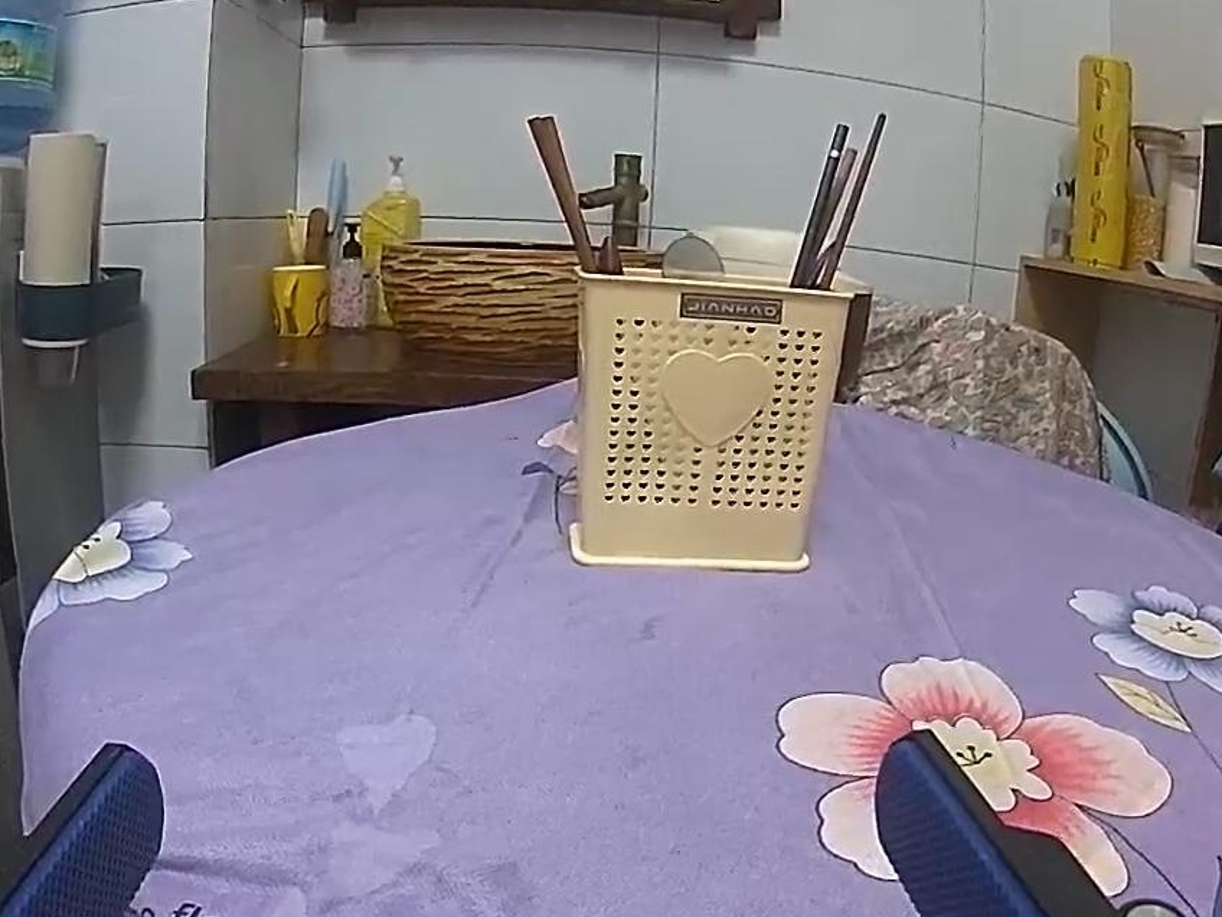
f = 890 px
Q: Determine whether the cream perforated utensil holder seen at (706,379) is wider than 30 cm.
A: No.
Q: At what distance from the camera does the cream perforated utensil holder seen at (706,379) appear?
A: About 44.0 cm from the camera.
